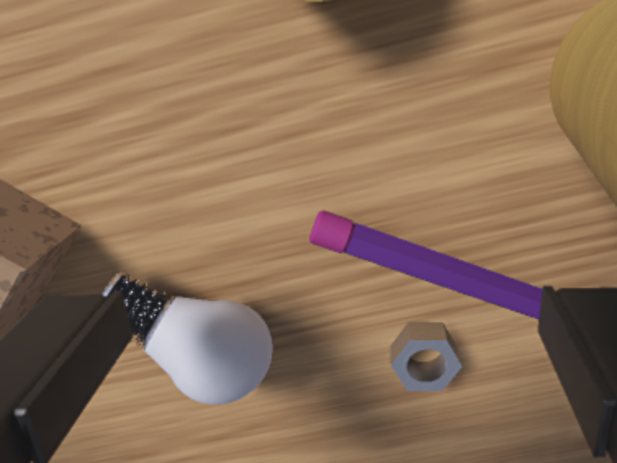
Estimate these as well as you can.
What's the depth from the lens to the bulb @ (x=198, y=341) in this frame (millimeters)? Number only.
154
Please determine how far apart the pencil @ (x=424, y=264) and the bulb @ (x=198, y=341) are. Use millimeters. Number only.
65
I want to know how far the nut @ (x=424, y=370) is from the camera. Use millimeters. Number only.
176
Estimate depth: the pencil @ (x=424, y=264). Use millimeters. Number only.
154
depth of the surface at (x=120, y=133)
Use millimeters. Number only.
159
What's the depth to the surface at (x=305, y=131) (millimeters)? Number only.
152
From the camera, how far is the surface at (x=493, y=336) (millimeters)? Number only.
173
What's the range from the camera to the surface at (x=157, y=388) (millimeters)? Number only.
195
